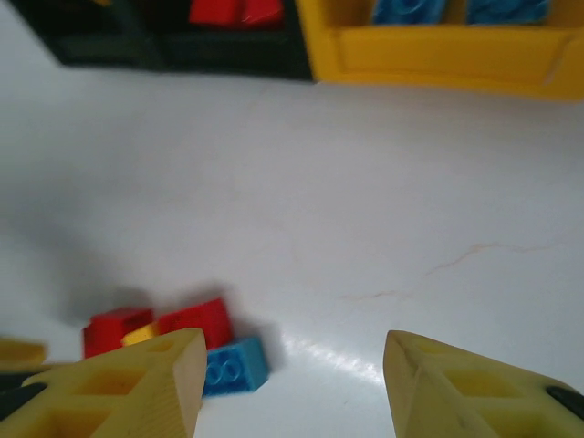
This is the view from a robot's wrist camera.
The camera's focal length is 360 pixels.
Say whether the blue lego near column 404, row 17 is less than 10 centimetres from the pincer tips. (Y/N) -> N.
Up or down, going by the wrist camera, to point the end effector at the yellow bin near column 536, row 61? -> Up.
how far do I still have to push forward to be even with the small blue brick near column 235, row 365
No need to be exact. -> 10 centimetres.
how far left or right do the fingers have to go to be in line with the yellow bin
No need to be exact. -> Right 9 centimetres.
With depth held fixed, what translation aligns the gripper with the small blue brick near column 235, row 365? No need to be exact. -> Left 4 centimetres and down 12 centimetres.
